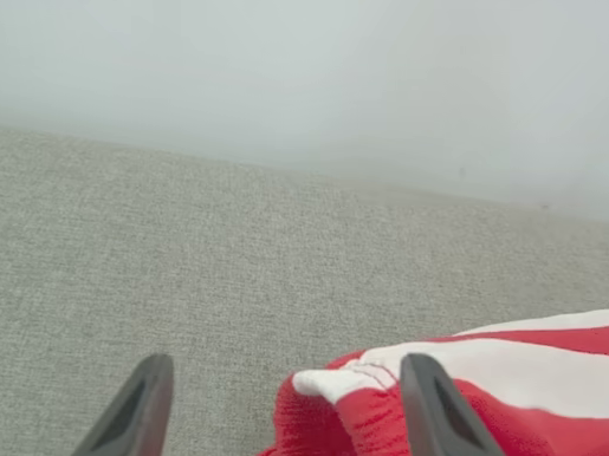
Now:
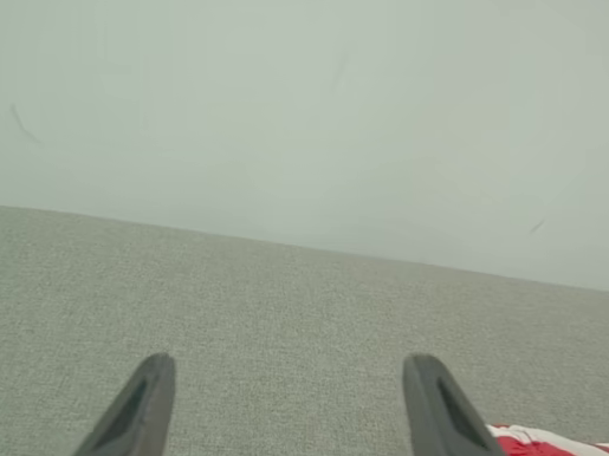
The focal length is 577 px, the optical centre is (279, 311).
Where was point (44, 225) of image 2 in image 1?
out of view
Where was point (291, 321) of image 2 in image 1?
[251, 393]
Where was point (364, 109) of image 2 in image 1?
out of view
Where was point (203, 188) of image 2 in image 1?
[153, 57]
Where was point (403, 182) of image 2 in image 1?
[457, 56]
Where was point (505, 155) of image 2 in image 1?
out of view
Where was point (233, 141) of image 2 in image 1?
out of view
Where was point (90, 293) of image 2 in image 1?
out of view
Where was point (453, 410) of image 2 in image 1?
on the gripper
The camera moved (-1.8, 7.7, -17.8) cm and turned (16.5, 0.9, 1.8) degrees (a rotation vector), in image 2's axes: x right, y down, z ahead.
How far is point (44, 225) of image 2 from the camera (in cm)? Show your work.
Same point in image 1: out of view, so can't triangulate
Depth by eye ≈ 44.0 cm
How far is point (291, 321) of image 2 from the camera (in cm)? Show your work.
Same point in image 1: (251, 393)
Lens distortion: small
Corrected for the turn = (251, 393) rotated by (-16.5, -0.9, -1.8) degrees = (245, 576)
Parallax in y = 576 - 321 = 255 px
Pixels from centre = 576 - 311 = 265 px
Depth = (focal length × move down - pixels from centre × move ahead) / parallax = (577 × 7.7 - 265 × (-17.8)) / 255 = (4442.9 - (-4717)) / 255 = 9159.9 / 255 = 35.9 cm
